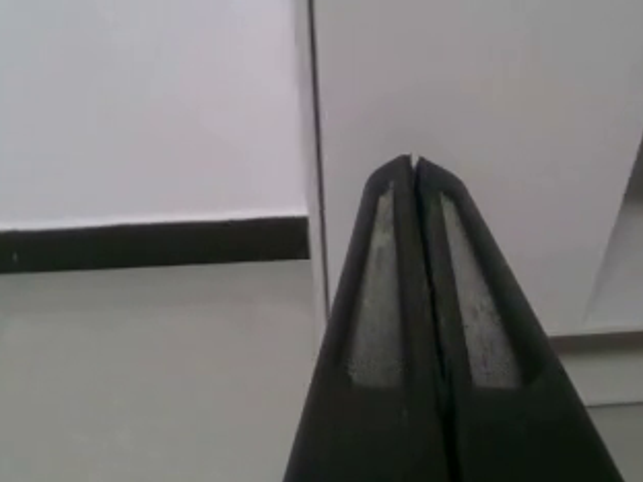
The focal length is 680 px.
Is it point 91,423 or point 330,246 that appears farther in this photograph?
point 91,423

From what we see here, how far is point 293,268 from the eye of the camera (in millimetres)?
773

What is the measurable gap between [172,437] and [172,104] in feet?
1.059

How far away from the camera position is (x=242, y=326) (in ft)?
2.398

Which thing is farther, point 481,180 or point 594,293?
point 594,293

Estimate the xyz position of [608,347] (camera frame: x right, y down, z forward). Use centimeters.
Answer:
(30.0, 11.1, 69.0)

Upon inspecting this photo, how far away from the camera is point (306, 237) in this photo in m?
0.771

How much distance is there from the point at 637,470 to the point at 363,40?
0.488 metres

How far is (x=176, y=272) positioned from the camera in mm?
775

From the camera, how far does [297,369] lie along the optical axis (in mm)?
697

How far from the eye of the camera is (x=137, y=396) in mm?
682

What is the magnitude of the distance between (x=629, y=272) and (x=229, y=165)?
0.412 m

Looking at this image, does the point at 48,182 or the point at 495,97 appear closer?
the point at 495,97

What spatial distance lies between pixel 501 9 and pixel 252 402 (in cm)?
45.4

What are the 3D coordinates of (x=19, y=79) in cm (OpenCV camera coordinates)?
(-28.7, -15.4, 64.2)

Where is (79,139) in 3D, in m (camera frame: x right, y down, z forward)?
(-0.245, -0.104, 0.686)

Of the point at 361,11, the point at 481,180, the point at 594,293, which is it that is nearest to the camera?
the point at 361,11

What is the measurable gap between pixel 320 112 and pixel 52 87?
0.359 meters

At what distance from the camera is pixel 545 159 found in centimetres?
44.6

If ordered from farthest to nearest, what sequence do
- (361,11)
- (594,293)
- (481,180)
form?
(594,293) → (481,180) → (361,11)

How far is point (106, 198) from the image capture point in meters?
0.733

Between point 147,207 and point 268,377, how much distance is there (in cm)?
22.9

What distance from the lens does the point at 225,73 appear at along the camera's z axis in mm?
645
